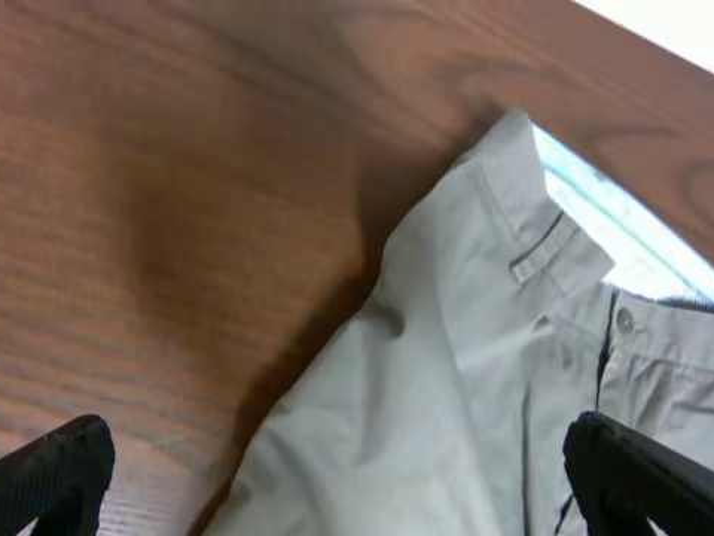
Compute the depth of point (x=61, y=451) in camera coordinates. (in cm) 7.7 centimetres
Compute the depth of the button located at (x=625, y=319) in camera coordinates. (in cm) 31.1 centimetres
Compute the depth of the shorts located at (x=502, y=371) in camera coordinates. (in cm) 26.8 centimetres
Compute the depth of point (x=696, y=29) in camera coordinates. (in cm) 35.6 centimetres
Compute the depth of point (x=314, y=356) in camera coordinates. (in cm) 25.0 centimetres
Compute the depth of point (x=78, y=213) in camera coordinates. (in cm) 22.0 centimetres
